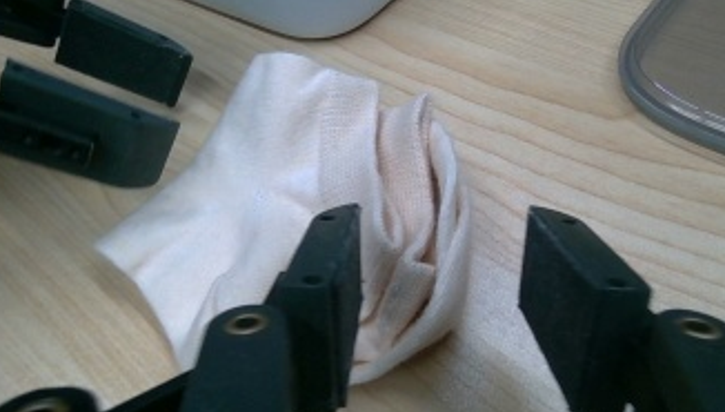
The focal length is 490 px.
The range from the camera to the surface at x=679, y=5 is 188 mm.
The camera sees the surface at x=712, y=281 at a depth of 122 mm.
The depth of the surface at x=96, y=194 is 177 mm.
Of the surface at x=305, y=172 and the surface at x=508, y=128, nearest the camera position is the surface at x=305, y=172.
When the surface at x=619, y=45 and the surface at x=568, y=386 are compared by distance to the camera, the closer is the surface at x=568, y=386.
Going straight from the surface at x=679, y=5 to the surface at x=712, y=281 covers 126 mm.
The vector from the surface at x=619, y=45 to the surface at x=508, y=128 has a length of 64 mm.
